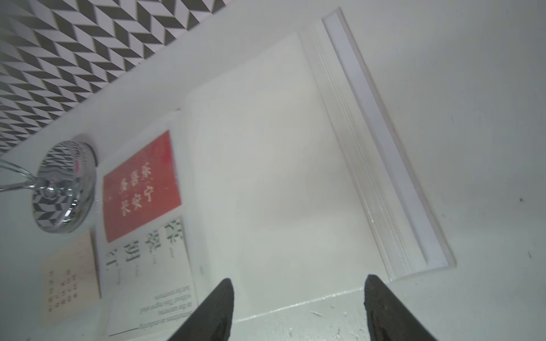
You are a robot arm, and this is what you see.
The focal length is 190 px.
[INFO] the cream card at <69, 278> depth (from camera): 30.2 centimetres.
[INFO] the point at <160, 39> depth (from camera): 32.1 centimetres.
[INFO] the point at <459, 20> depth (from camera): 16.6 centimetres.
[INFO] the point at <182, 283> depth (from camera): 21.9 centimetres.
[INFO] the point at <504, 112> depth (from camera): 14.4 centimetres.
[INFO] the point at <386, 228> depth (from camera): 15.7 centimetres.
